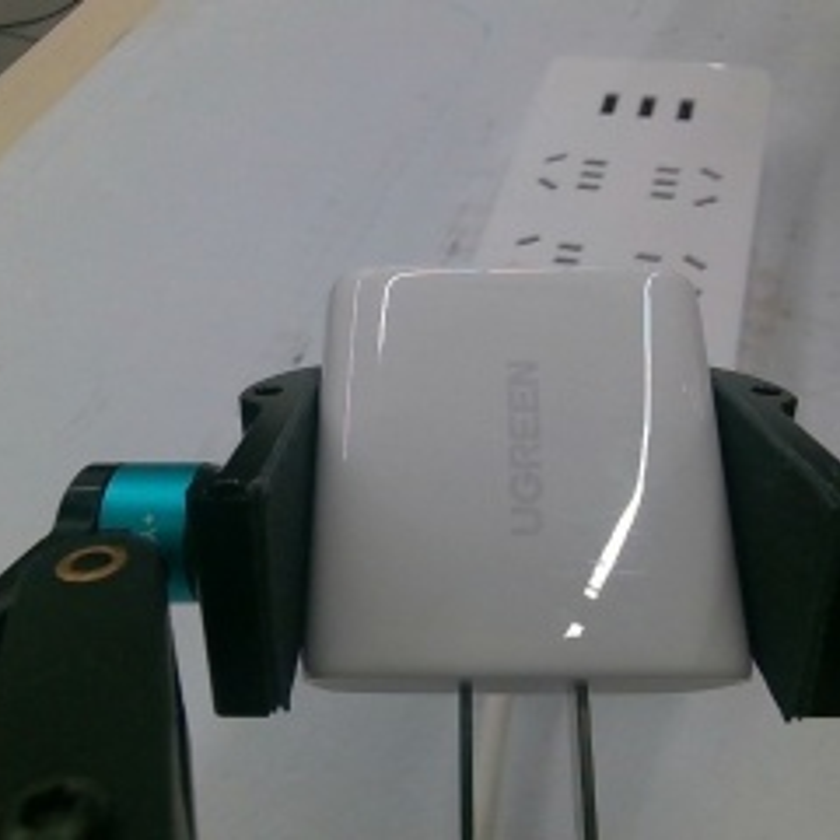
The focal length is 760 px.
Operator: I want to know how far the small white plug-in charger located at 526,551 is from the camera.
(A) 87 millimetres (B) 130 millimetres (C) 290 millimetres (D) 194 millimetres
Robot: A
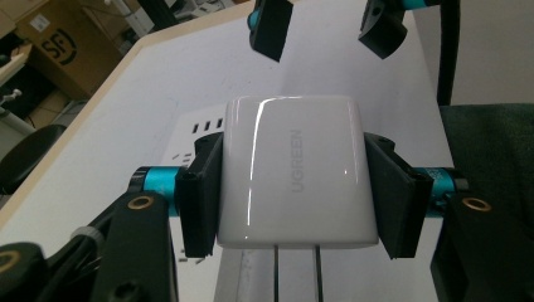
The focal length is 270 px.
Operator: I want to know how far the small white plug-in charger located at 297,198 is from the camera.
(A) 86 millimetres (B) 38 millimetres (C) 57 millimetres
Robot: A
